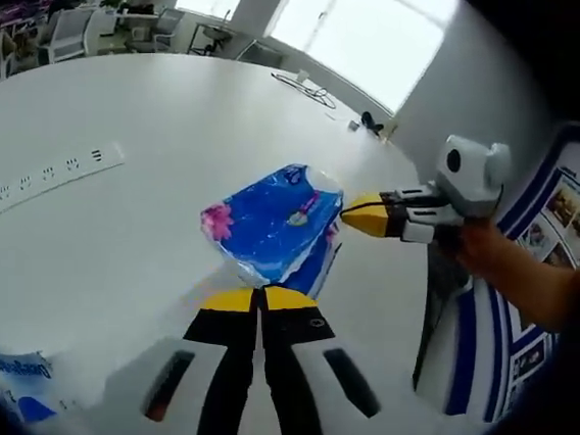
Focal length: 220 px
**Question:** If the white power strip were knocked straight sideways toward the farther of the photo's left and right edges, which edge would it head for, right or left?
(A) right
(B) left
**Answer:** (A) right

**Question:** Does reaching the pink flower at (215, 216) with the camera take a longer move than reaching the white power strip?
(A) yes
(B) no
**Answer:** (B) no

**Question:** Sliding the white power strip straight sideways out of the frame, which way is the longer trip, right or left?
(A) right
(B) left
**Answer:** (A) right

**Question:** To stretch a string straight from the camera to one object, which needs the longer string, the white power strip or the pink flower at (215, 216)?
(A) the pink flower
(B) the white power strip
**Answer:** (B) the white power strip

